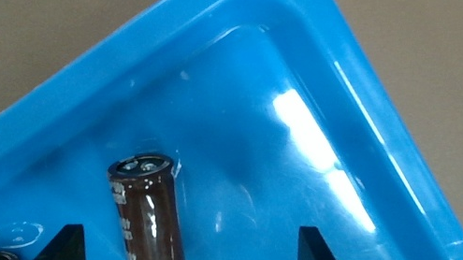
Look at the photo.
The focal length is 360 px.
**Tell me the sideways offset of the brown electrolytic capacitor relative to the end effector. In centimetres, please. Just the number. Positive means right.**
-1.8

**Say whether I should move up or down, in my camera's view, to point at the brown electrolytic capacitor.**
up

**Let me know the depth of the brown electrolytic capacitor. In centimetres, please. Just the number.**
15.3

